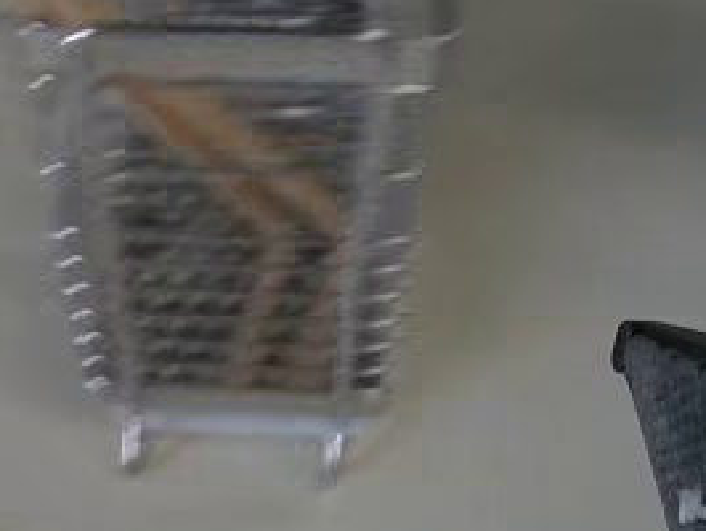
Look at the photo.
Q: What's the front-to-back distance from the spot at pixel (83, 282) to the spot at pixel (256, 330), relative to the camera? Give it in mm. Tell me briefly.
A: I'd say 42 millimeters.
Q: Could you work out the distance between the spot at pixel (327, 418) and the spot at pixel (341, 487)? Give it in mm. Tell me briefly.
A: roughly 19 millimeters
Q: Let me know the depth of the spot at pixel (322, 359). Give it in mm. Tell me briefly.
A: Estimated at 292 millimeters.
